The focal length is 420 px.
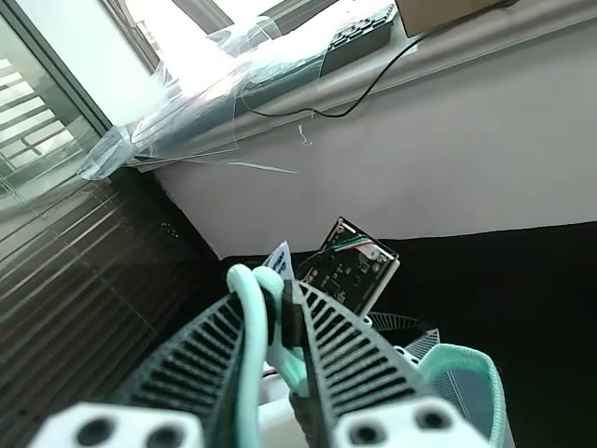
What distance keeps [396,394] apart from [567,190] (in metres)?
0.48

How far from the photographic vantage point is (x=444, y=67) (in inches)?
16.43

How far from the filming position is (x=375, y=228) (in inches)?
26.12

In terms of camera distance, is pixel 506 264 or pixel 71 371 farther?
pixel 71 371

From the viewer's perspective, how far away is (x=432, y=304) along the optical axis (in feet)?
1.73

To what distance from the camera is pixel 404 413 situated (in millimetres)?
78

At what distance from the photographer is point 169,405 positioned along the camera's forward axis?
0.283 ft

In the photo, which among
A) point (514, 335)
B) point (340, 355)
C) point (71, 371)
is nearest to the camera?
point (340, 355)

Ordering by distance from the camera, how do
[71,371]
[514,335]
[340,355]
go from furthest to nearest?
[71,371] → [514,335] → [340,355]

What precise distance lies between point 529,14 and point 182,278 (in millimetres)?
733

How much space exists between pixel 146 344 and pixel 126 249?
179mm

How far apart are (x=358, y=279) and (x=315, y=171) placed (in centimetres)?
46.1

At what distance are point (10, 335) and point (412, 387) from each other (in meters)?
0.70

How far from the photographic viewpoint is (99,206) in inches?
29.41

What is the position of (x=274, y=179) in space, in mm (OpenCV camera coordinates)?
(-54, -72, 673)

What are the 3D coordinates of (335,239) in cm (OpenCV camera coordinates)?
(1.2, 0.7, 18.3)

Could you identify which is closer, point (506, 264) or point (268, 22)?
point (506, 264)

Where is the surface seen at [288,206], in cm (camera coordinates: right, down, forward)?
(-3.3, -3.0, 70.7)

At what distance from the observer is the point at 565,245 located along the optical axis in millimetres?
499

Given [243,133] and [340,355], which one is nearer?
[340,355]

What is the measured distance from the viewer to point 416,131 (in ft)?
1.65

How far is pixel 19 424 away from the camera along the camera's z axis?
60.0 cm

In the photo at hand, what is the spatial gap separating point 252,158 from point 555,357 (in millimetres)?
468
